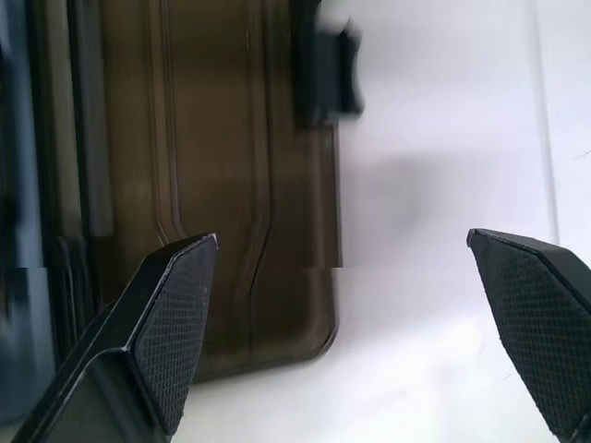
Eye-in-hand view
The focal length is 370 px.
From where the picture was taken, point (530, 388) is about 76 millimetres away.
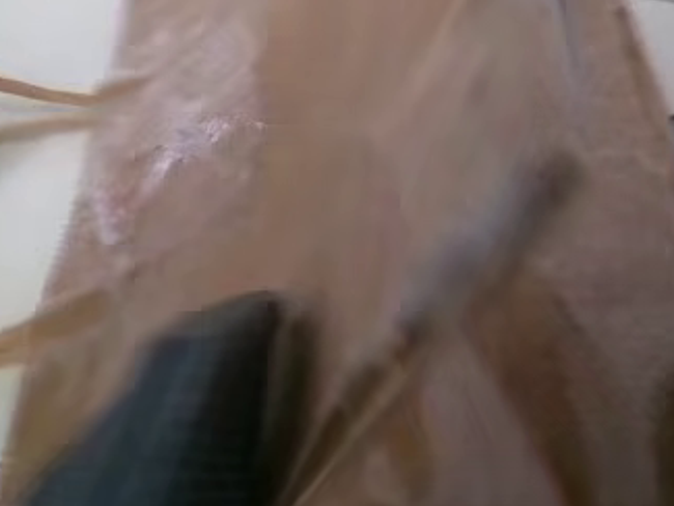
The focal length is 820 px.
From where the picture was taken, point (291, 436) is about 88 millimetres away.
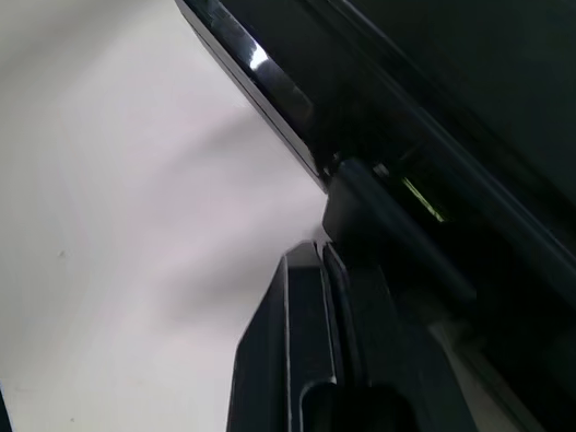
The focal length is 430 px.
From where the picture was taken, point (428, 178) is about 73 millimetres away.
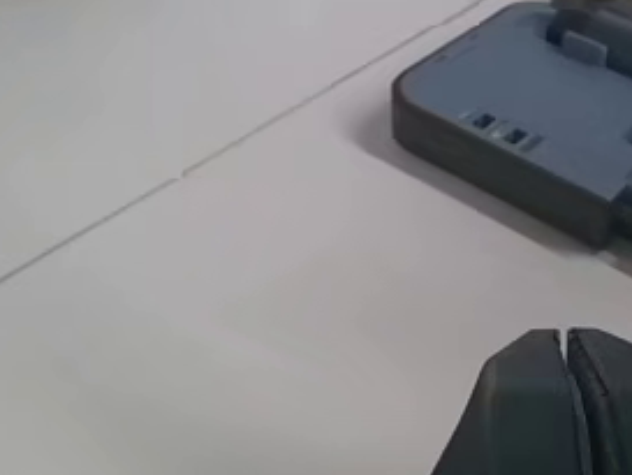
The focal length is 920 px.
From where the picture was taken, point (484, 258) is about 222 millimetres away.
